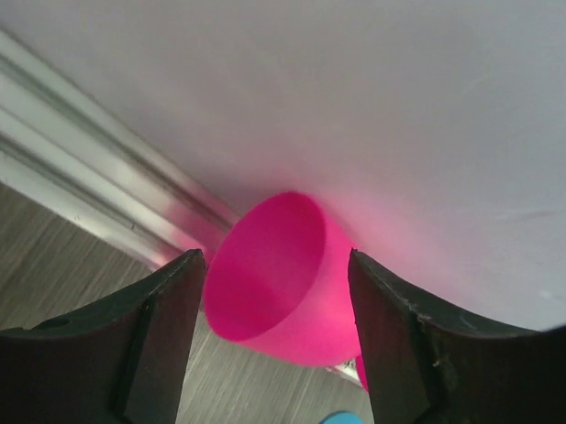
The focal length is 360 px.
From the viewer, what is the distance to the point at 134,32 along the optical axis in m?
0.13

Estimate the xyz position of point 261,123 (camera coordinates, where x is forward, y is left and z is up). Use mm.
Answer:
(150, 9, 37)

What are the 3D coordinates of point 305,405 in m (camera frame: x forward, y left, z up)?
(0.242, -0.016, -0.132)

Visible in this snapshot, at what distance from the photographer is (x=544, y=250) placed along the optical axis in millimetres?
142

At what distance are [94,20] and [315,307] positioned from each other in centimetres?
14.6

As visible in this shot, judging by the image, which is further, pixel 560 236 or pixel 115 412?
pixel 560 236

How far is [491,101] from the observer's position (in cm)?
9.5

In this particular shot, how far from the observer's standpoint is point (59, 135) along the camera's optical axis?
185 millimetres

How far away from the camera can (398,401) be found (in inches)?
3.55

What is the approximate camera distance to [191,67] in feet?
0.45

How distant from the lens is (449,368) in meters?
0.06

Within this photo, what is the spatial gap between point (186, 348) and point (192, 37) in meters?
0.11

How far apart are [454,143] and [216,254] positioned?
0.449 ft

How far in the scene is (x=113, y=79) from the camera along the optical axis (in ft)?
0.56

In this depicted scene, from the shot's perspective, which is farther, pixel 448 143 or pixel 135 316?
pixel 448 143

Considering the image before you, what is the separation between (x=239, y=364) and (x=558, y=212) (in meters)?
0.17

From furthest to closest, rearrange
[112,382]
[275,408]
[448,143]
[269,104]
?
[275,408]
[269,104]
[448,143]
[112,382]

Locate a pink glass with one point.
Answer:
[285,285]
